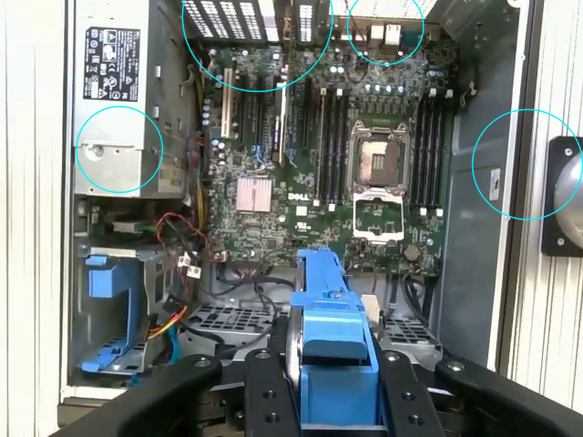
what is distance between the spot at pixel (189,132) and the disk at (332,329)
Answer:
It comes to 39.5 cm.
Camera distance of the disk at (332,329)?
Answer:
Estimated at 10.0 cm.
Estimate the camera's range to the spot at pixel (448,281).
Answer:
It's about 44.6 cm away.
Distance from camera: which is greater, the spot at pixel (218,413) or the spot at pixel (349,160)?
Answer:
It would be the spot at pixel (349,160).
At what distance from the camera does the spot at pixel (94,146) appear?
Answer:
Depth: 32.5 cm.
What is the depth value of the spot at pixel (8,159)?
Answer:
49.7 cm.
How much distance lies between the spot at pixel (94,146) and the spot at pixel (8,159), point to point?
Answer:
Roughly 27.9 cm.
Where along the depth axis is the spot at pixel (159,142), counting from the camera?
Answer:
35.8 cm, roughly.
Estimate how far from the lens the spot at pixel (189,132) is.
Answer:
It's about 44.2 cm away.
